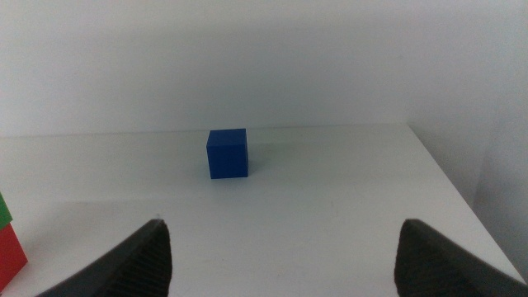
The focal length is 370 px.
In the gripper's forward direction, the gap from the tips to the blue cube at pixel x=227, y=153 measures 35.6cm.
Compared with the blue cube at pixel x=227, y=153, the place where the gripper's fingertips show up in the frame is lower.
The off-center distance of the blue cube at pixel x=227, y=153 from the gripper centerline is 5.7cm to the left.
